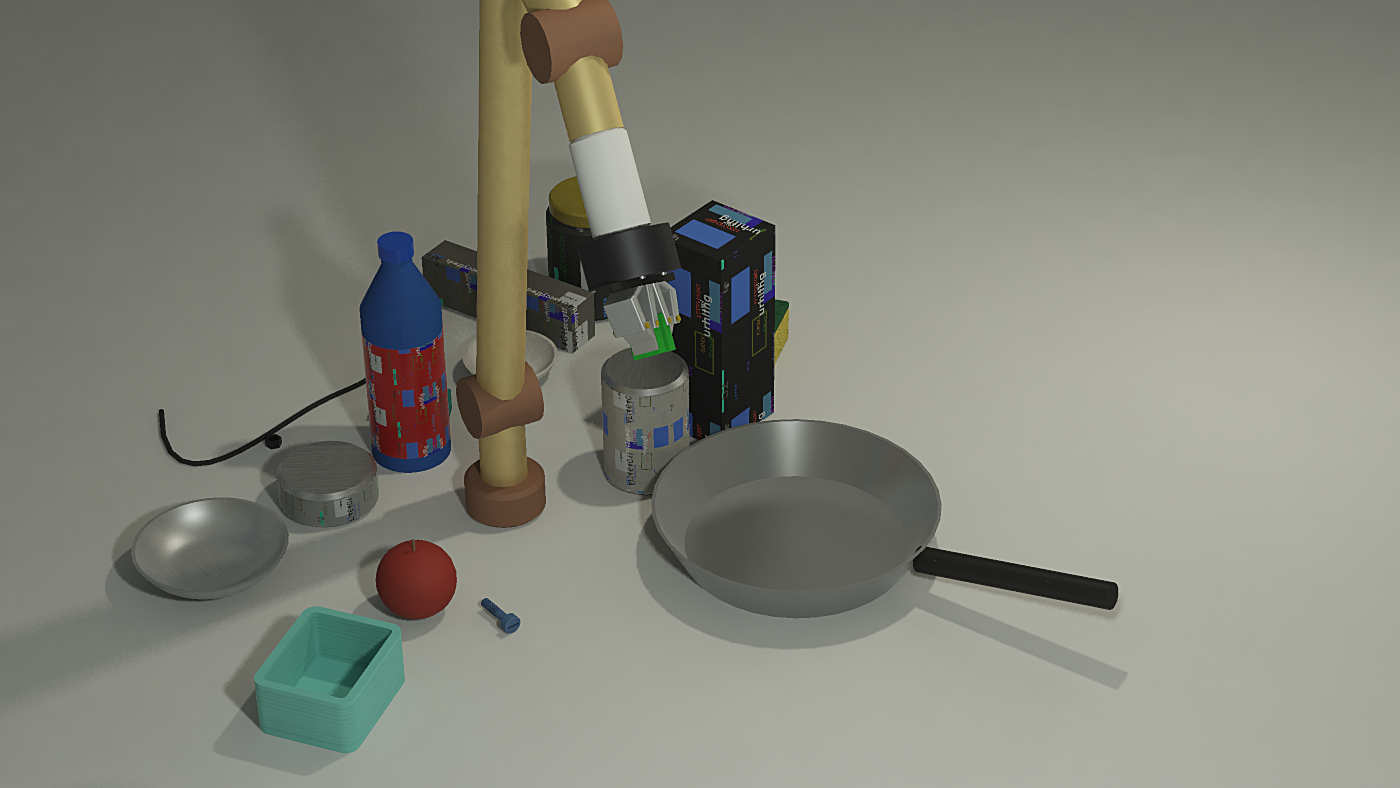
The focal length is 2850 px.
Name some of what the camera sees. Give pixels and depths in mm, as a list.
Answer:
- can (327, 483): 2397 mm
- box (545, 302): 2606 mm

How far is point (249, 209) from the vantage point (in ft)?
9.307

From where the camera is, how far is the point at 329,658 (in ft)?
7.407

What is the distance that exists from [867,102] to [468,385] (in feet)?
2.697

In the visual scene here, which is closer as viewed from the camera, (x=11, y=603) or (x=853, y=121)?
(x=11, y=603)

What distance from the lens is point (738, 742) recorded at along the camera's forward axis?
7.144 ft

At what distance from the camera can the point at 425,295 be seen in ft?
7.851

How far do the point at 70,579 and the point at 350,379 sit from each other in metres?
0.354

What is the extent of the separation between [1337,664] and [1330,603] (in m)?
0.077

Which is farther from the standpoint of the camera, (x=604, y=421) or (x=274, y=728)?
(x=604, y=421)

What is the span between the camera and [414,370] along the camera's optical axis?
7.907ft

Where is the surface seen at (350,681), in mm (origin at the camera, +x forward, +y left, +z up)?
(2235, 274, -226)

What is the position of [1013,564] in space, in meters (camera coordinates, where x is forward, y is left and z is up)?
(2.260, -0.249, -0.135)

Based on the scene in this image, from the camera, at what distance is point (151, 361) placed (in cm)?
261.4

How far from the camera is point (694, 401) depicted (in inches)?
97.78

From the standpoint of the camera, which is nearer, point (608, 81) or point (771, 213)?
point (608, 81)

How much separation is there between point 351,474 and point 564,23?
55.5 centimetres

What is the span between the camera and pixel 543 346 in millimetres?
2602
